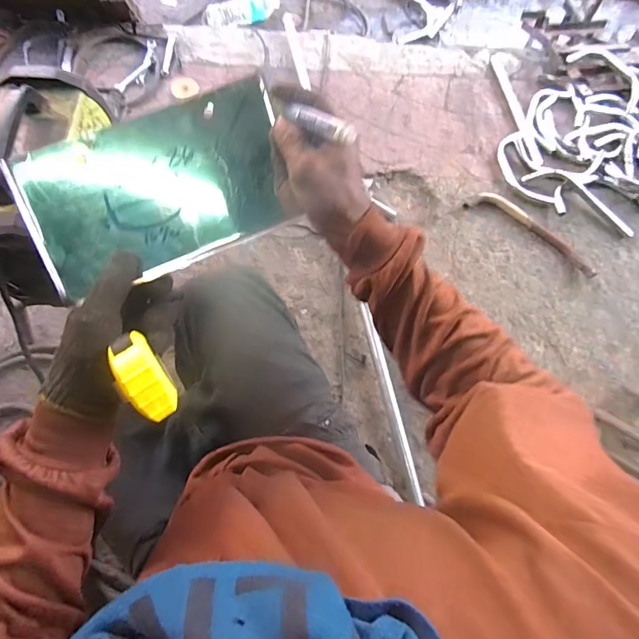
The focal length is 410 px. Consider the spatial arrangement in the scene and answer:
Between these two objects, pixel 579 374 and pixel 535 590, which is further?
pixel 579 374

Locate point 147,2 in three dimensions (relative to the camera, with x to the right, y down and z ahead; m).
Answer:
(-0.612, -1.127, 1.241)

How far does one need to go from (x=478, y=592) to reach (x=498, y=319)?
0.869 m

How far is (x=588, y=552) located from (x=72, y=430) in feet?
1.102

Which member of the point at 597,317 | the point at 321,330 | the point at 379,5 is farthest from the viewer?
the point at 379,5

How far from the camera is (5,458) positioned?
0.976 ft

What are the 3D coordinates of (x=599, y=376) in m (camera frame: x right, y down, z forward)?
(0.585, 0.108, 0.998)

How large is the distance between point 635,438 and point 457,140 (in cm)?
76.9

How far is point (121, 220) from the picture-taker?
0.334 m

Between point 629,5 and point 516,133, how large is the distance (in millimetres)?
981

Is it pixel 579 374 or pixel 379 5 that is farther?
pixel 379 5

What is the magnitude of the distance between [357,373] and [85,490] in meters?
0.643

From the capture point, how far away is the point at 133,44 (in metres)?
1.016

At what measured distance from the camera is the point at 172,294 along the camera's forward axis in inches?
14.44

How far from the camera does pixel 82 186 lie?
31.8 centimetres

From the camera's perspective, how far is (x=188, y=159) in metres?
0.341

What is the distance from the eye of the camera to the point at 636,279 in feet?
3.559

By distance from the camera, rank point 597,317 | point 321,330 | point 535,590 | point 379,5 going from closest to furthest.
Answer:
1. point 535,590
2. point 321,330
3. point 597,317
4. point 379,5

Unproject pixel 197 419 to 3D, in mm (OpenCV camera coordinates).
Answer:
(-162, 126, 534)

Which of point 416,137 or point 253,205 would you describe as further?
point 416,137

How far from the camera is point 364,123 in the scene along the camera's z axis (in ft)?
3.491

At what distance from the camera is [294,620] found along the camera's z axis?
0.161 m

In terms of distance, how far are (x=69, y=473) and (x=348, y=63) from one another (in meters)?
1.211
